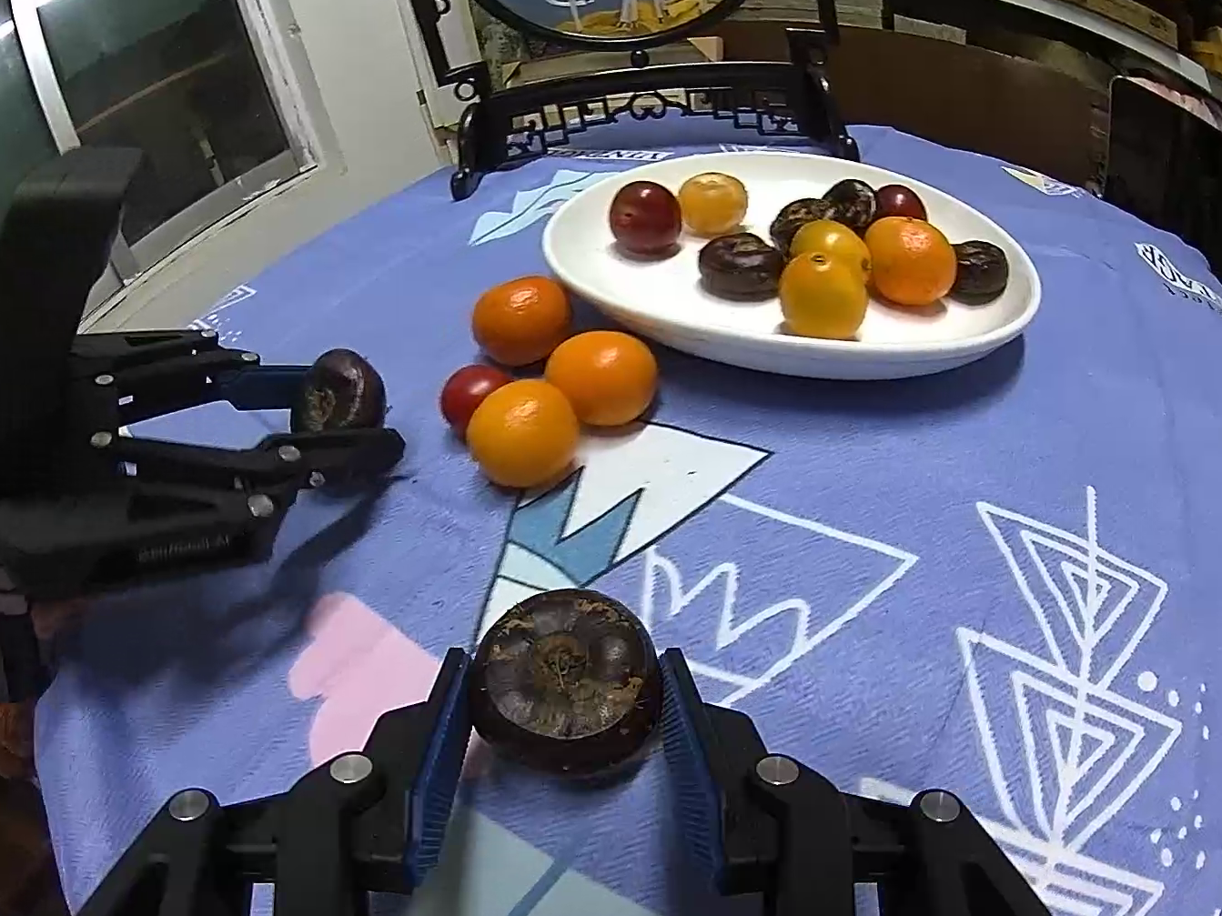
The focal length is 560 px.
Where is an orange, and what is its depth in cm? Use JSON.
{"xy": [606, 372], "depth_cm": 18.5}
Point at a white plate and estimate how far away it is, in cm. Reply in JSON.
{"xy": [661, 295], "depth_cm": 24.7}
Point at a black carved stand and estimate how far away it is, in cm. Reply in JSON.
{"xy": [510, 126], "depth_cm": 47.3}
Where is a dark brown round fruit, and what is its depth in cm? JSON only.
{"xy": [565, 692], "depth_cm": 10.6}
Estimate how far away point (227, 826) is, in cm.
6.2
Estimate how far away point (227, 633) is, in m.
0.174
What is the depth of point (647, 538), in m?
0.168
